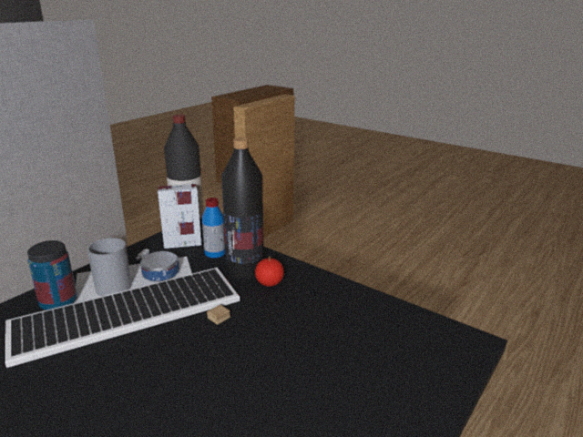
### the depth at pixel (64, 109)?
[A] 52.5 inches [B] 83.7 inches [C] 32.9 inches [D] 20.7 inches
[A]

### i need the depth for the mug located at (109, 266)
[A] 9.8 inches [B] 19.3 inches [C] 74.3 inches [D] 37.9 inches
[D]

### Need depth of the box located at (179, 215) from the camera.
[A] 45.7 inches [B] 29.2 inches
[A]

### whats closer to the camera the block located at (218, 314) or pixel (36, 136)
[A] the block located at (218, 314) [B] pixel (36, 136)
[A]

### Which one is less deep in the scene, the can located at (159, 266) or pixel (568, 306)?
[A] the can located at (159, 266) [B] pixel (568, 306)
[A]

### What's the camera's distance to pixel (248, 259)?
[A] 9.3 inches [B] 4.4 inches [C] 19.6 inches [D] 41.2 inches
[D]

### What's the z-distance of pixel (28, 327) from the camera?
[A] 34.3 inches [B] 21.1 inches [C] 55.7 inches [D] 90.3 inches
[A]

